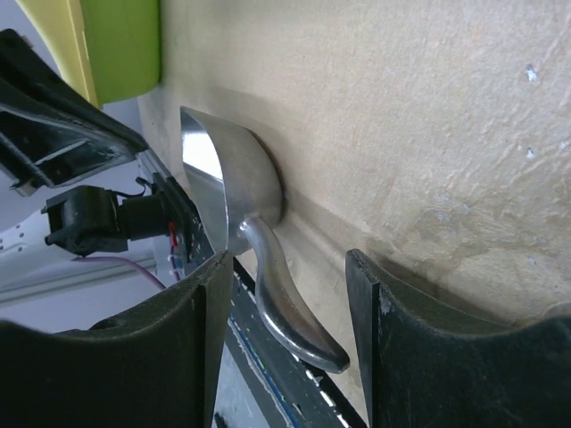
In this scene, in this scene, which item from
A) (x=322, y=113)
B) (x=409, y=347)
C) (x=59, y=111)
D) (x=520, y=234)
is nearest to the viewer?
(x=409, y=347)

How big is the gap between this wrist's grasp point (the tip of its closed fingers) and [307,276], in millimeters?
66

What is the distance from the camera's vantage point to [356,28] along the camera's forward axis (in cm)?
13.7

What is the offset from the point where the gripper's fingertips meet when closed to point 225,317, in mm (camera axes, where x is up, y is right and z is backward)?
(-21, -23, 21)

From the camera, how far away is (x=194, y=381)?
0.09 metres

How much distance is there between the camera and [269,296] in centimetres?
13.9

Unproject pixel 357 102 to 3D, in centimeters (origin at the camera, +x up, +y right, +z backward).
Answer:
(4.8, 2.7, -14.5)

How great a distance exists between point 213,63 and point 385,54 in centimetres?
19.4

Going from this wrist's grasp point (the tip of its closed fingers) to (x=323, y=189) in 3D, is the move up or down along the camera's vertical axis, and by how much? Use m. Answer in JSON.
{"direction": "up", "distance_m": 0.031}

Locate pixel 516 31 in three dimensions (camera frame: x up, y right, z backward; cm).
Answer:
(4.8, 5.7, -8.8)

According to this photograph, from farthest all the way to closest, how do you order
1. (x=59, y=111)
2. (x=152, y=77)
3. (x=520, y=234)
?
(x=152, y=77) > (x=59, y=111) > (x=520, y=234)

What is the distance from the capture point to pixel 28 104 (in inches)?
9.03

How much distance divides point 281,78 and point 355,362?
0.16 metres

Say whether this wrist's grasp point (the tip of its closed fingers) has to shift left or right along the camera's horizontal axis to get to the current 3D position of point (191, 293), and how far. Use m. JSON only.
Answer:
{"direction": "left", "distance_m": 0.026}

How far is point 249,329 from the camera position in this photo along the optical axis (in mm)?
318

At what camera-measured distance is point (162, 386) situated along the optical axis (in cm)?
6.7

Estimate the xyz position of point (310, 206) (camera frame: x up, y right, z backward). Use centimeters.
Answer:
(0.7, 1.1, -19.3)

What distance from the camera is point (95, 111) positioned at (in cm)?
24.6

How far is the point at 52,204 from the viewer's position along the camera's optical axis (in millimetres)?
444

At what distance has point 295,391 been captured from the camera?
0.25m

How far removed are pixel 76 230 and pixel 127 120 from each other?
1.204ft

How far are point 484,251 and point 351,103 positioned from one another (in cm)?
8.0

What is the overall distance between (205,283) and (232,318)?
272 mm

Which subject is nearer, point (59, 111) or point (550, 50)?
point (550, 50)

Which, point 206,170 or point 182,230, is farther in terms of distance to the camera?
point 182,230

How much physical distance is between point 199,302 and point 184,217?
380 mm

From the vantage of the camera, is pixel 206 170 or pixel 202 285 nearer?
pixel 202 285
